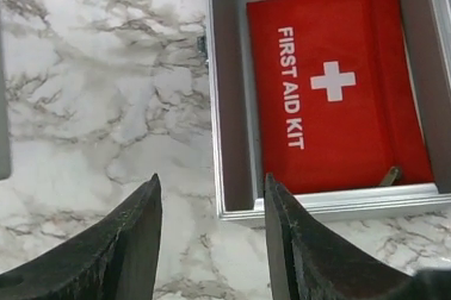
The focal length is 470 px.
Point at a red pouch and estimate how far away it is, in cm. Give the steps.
Position in the image: (335, 95)
Edges: (259, 106), (408, 79)
Size in the image = √((408 − 259)² + (106 − 79)²) = 151 px
True size ≈ 12.8 cm
Distance = focal length × true size / size in the image = 470 × 12.8 / 151 = 39.8 cm
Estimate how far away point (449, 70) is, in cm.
29.2
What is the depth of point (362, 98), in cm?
38.9
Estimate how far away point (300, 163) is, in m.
0.39
